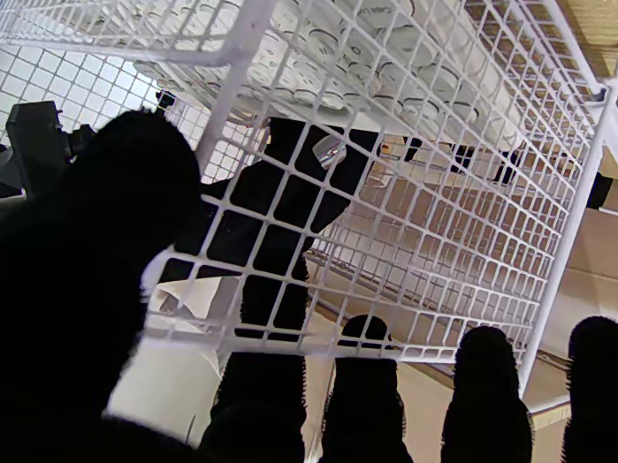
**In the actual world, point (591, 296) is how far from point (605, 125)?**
9.0 inches.

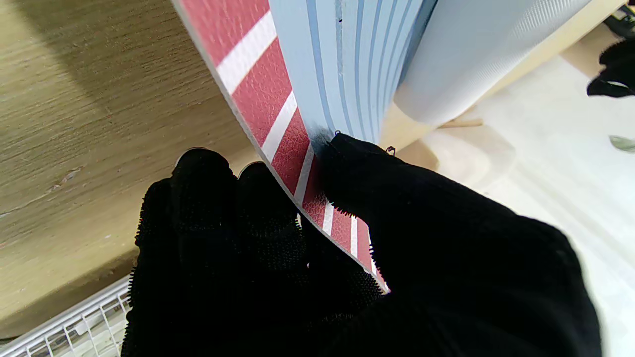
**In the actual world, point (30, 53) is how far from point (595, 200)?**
30.9 inches.

